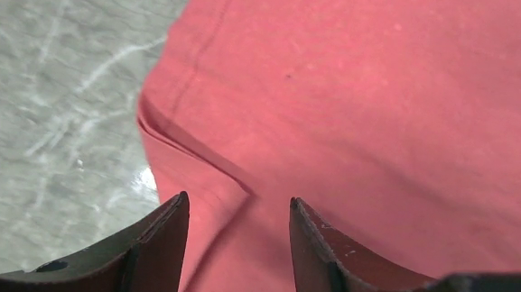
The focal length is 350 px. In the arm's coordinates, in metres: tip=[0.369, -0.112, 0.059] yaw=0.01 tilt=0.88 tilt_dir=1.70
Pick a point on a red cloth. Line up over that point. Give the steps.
Red cloth: at (358, 79)
Where the gripper would land: (255, 194)
Gap right in the image ≈ 0.055 m
Gap up in the image ≈ 0.060 m
Image right, in the arm's axes = (cos(yaw), sin(yaw)) = (cos(0.01), sin(0.01)) = (1.000, 0.010)
Image up, in the arm's axes = (-sin(yaw), cos(yaw)) = (-0.010, 1.000)
Move = gap right × image right + gap up × image up = 0.055 × (1.000, 0.010) + 0.060 × (-0.010, 1.000) = (0.054, 0.061) m
New position = tip + move = (0.369, -0.112) + (0.054, 0.061) = (0.423, -0.051) m
Distance to move = √(0.054² + 0.061²) = 0.081 m
Lined up before moving (within 0.02 m)? 0.081 ≥ 0.02, so no
